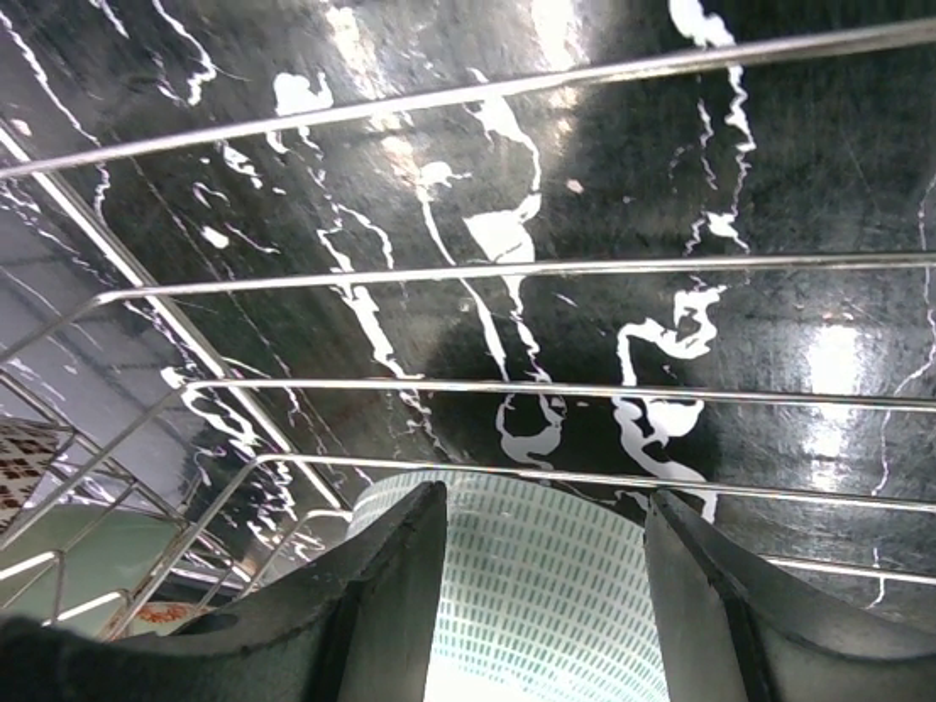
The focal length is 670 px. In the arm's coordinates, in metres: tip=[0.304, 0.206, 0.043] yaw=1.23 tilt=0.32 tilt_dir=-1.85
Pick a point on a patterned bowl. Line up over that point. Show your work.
Patterned bowl: at (547, 680)
Where the gripper would land: (584, 387)
Offset right in the picture ≈ 0.010 m (as if seen from straight overhead; perspective puts the point's pixel left of the landing spot)
Offset up in the picture ≈ -0.038 m
Picture right, in the arm's axes = (cos(yaw), sin(yaw)) = (cos(1.23), sin(1.23)) = (0.334, 0.942)
Picture up, in the arm's axes = (-sin(yaw), cos(yaw)) = (-0.942, 0.334)
Move = offset right × picture right + offset up × picture up = 0.010 × (0.334, 0.942) + (-0.038) × (-0.942, 0.334) = (0.039, -0.003) m
Target = tip + move = (0.304, 0.206) + (0.039, -0.003) = (0.343, 0.203) m
Distance to move = √(0.039² + (-0.003)²) = 0.039 m
Lined up already (within 0.02 m)? 0.039 ≥ 0.02, so no
